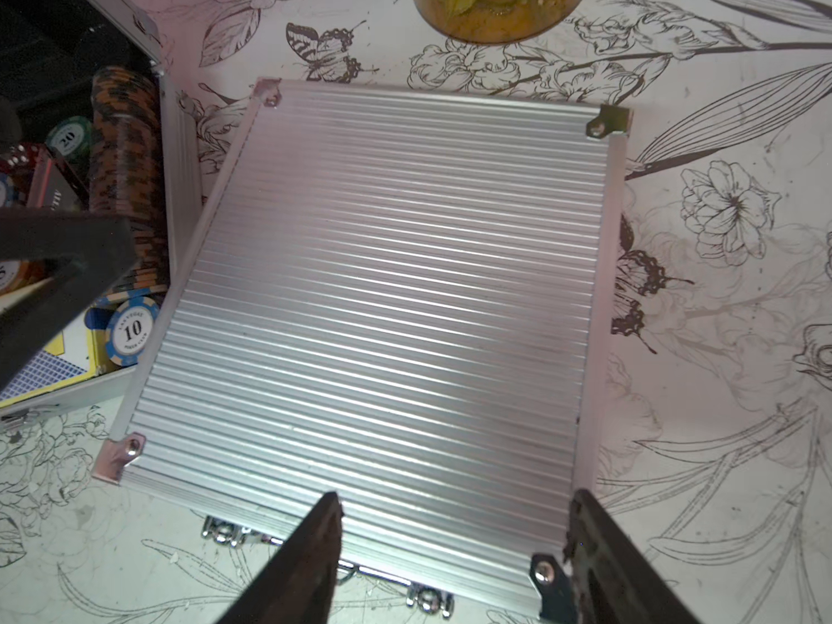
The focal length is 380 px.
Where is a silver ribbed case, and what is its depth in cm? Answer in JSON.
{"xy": [376, 354], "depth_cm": 17.0}
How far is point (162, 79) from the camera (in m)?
0.27
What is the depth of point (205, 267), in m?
0.20
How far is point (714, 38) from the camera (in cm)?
25.9
